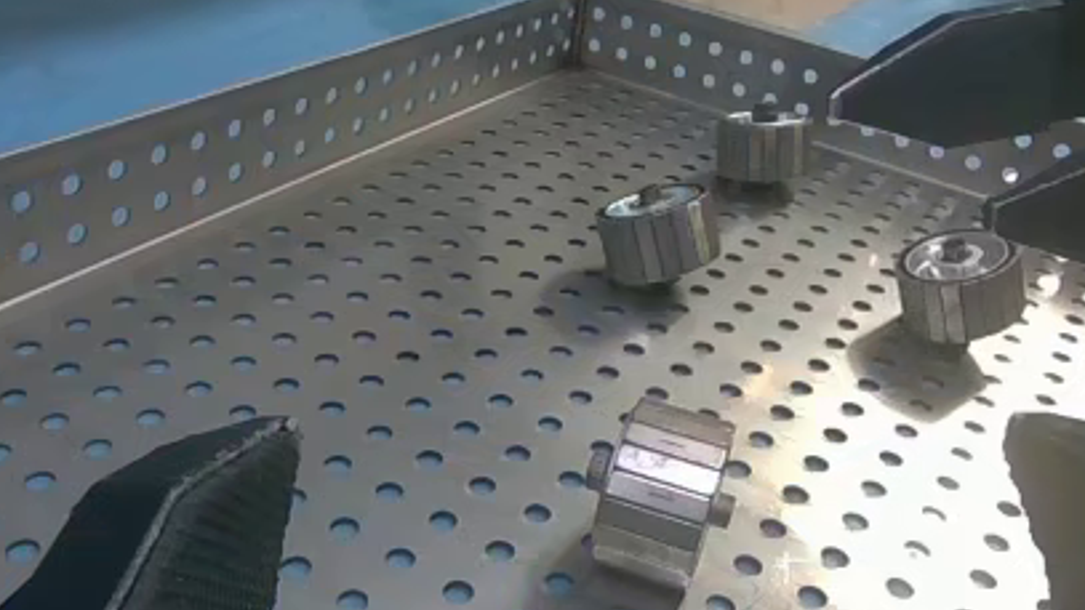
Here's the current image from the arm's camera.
To grasp the metal roller at 659,233, the gripper must open about 3.5 cm.
The distance between the lens and the metal roller at 659,233 is 30.4 cm.
